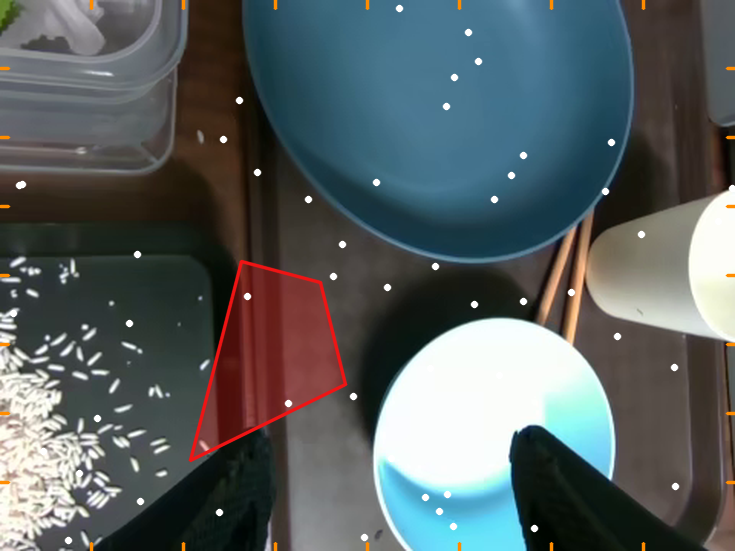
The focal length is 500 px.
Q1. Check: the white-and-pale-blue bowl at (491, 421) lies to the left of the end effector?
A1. no

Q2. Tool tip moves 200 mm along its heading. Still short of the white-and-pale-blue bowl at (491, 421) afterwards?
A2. no

